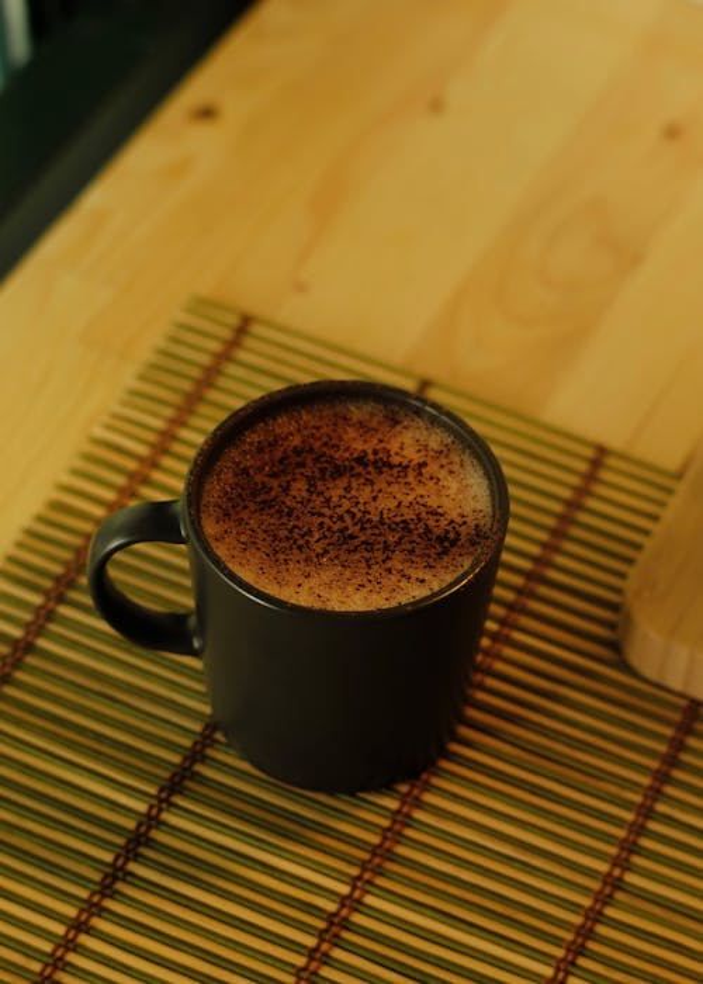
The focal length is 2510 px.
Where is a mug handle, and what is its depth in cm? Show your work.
Position in the image: (118, 602)
Opposite edges: (124, 508), (155, 648)
Span in the image = sqrt((155 - 124)^2 + (648 - 508)^2) = 143 px
Real span: about 3.9 cm
Depth = focal length * real span / span in the image = 2510 * 3.9 / 143 = 68.5 cm
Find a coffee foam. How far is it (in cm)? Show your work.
Position in the image: (346, 503)
Opposite edges: (203, 501), (489, 509)
Span in the image = sqrt((489 - 203)^2 + (509 - 501)^2) = 286 px
Real span: about 7.6 cm
Depth = focal length * real span / span in the image = 2510 * 7.6 / 286 = 66.7 cm
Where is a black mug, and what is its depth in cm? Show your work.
Position in the image: (305, 651)
Opposite edges: (125, 508), (454, 724)
Span in the image = sqrt((454 - 125)^2 + (724 - 508)^2) = 394 px
Real span: about 10.4 cm
Depth = focal length * real span / span in the image = 2510 * 10.4 / 394 = 66.3 cm
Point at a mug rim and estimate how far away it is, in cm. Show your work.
Position in the image: (342, 390)
Opposite edges: (187, 480), (508, 494)
Span in the image = sqrt((508 - 187)^2 + (494 - 480)^2) = 321 px
Real span: about 8.6 cm
Depth = focal length * real span / span in the image = 2510 * 8.6 / 321 = 67.2 cm
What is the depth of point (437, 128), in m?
0.928
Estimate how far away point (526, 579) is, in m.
0.762
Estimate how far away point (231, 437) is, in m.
0.672
